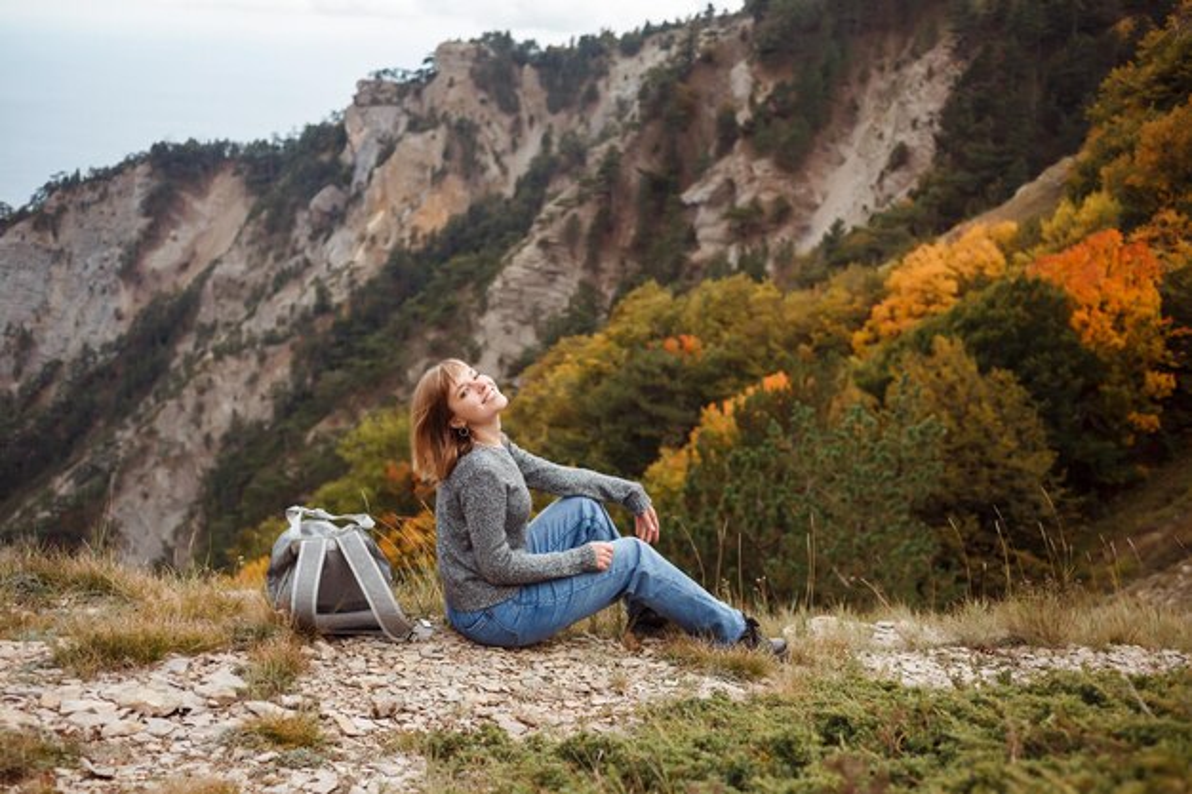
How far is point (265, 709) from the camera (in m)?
3.656
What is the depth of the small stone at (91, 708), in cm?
354.3
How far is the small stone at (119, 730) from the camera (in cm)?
340.4
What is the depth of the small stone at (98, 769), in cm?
306.9
